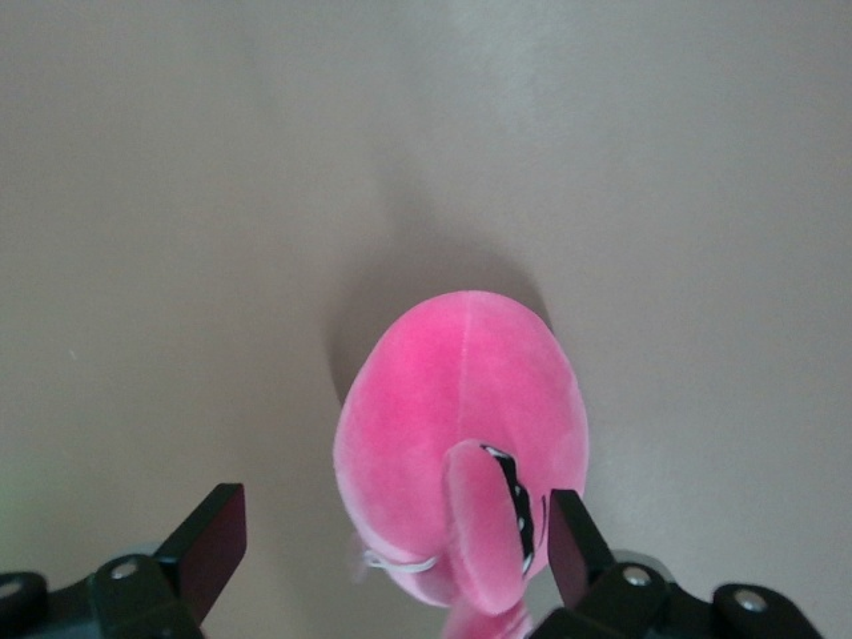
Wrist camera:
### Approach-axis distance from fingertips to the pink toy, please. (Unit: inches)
roughly 2.6 in

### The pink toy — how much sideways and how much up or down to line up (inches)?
1.0 in to the right and 0.5 in up

